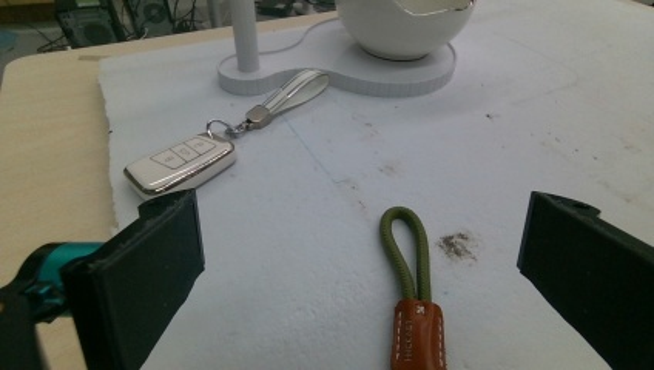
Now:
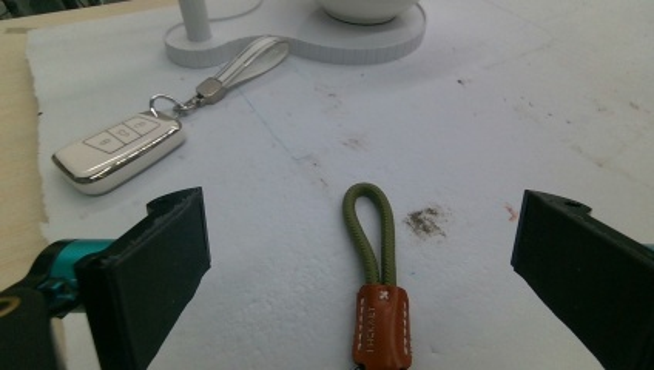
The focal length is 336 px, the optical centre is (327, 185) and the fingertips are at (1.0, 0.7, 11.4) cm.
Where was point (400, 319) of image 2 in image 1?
[435, 333]
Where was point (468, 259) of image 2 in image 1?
[498, 283]
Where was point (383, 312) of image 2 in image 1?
[420, 325]
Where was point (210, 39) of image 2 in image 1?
[258, 70]
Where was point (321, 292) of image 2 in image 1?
[360, 304]
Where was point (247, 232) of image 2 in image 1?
[292, 246]
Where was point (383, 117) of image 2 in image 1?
[416, 147]
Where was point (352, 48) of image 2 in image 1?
[387, 82]
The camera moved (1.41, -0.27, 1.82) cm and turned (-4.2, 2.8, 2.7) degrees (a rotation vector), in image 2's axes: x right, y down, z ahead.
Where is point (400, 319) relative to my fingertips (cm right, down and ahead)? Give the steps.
In image 1: (435, 333)
Lens distortion: small
With the camera's turn undone = (435, 333) rotated by (4.2, -2.8, -2.7) degrees = (420, 298)
Disparity in y = 298 - 319 = -21 px
Pixels from centre = 298 - 185 = 113 px
Depth = (focal length · move down - pixels from centre · move ahead) / disparity = (336 · (-0.27) - 113 · 1.82) / (-21) = (-90.72 - 205.66) / (-21) = -296.38 / (-21) = 14.1 cm
Right of the camera = (x - centre x) · depth / focal length = (400 - 327) · 14.1 / 336 = 3.1 cm
Down from the camera = (y - centre y) · depth / focal length = (319 - 185) · 14.1 / 336 = 5.6 cm
From the fingertips = (right, down, depth) - fingertips = (3.1, 5.6, 14.1) - (1.0, 0.7, 11.4) = (2.1, 4.9, 2.7) cm
Between the fingers? no
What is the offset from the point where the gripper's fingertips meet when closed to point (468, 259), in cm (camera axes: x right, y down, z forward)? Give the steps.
In image 1: (498, 283)
Lens distortion: small
With the camera's turn undone = (498, 283) rotated by (4.2, -2.8, -2.7) degrees = (479, 247)
Disparity in y = 247 - 259 = -12 px
Pixels from centre = 247 - 185 = 62 px
Depth = (focal length · move down - pixels from centre · move ahead) / disparity = (336 · (-0.27) - 62 · 1.82) / (-12) = (-90.72 - 112.84) / (-12) = -203.56 / (-12) = 17.0 cm
Right of the camera = (x - centre x) · depth / focal length = (468 - 327) · 17.0 / 336 = 7.1 cm
Down from the camera = (y - centre y) · depth / focal length = (259 - 185) · 17.0 / 336 = 3.7 cm
From the fingertips = (right, down, depth) - fingertips = (7.1, 3.7, 17.0) - (1.0, 0.7, 11.4) = (6.1, 3.0, 5.6) cm
Between the fingers? no
